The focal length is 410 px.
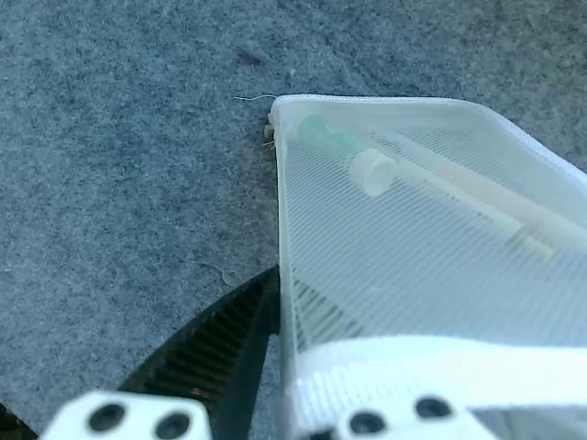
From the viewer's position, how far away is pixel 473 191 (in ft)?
0.770

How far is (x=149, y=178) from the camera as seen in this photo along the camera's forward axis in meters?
0.254

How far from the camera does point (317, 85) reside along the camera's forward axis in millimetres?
255

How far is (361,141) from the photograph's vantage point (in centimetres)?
24.1

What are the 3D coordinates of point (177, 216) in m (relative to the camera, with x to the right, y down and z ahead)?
(-0.072, -0.003, 0.254)

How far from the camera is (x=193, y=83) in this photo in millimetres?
254

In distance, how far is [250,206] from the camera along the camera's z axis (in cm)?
25.5

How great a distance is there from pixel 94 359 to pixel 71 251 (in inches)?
2.64

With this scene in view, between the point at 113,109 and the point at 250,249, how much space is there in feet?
0.392

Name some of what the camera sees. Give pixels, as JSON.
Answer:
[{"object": "pouch", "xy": [413, 247]}]

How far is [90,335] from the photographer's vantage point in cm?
25.2

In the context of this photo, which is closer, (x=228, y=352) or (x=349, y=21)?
(x=228, y=352)

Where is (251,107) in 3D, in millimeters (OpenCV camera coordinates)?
(-26, -70, 255)

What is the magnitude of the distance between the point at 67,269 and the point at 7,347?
0.196ft

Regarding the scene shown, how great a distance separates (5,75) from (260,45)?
0.156 m

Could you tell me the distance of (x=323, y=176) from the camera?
222 mm

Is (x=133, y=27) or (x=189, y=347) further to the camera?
(x=133, y=27)
